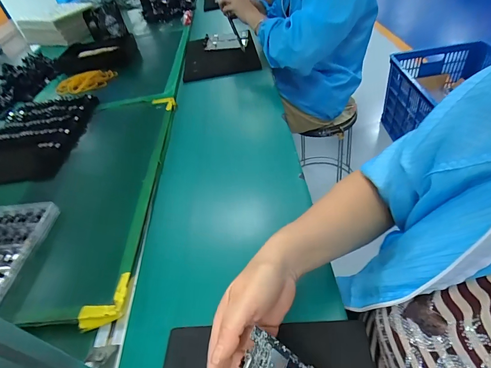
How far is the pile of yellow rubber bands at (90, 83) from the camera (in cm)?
98.9
